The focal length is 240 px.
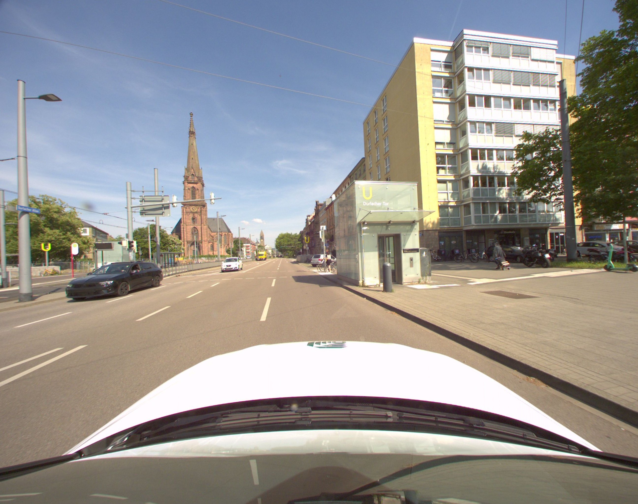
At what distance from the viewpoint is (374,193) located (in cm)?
985

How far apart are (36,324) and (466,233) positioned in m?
29.6

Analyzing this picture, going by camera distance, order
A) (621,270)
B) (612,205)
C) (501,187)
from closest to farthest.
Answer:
(621,270) → (612,205) → (501,187)

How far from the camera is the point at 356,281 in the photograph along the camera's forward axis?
10.2 meters

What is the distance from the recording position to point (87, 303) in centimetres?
894

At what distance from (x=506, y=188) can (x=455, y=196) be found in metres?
4.91

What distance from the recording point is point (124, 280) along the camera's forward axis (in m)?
10.3

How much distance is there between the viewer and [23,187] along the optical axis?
984 cm

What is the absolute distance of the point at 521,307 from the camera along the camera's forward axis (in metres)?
5.53

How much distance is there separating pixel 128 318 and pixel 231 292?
149 inches

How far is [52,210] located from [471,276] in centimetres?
9783

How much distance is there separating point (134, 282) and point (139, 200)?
901 centimetres

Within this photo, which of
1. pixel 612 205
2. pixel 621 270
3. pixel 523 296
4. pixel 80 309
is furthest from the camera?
pixel 612 205

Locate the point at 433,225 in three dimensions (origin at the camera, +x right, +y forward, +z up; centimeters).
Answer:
(1128, 2441, 254)

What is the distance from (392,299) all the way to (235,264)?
65.1 feet

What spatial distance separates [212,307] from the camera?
7042 millimetres

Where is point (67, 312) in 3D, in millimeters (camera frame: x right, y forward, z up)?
(-8016, 7474, -1910)

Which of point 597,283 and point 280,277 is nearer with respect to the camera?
point 597,283

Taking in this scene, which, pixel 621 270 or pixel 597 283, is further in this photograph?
pixel 621 270

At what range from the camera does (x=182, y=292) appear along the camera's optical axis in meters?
10.2

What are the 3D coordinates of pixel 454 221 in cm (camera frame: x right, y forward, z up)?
(1373, 2509, 298)

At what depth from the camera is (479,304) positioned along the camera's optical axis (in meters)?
5.91

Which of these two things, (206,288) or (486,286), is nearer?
(486,286)
